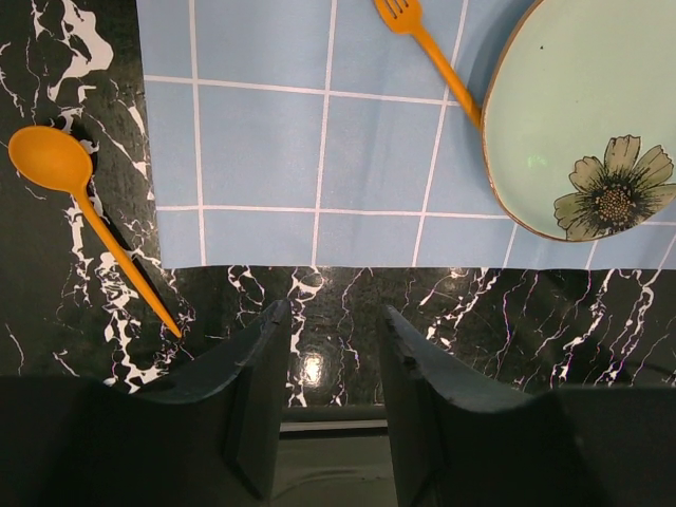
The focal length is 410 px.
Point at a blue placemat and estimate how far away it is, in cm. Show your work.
Pixel: (313, 143)
Edge pixels: (406, 37), (406, 265)
Apparent size = 265 - 37 = 228 px
Physical size ≈ 16.6 cm
Depth = focal length * physical size / apparent size = 410 * 16.6 / 228 = 29.9 cm
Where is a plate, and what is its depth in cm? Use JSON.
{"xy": [578, 120], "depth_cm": 29.8}
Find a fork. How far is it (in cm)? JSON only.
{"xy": [405, 18], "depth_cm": 25.3}
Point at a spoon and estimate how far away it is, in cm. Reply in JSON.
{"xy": [50, 157], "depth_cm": 24.9}
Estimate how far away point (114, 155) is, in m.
0.266
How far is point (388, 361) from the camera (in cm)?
12.0
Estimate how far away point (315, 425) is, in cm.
40.7
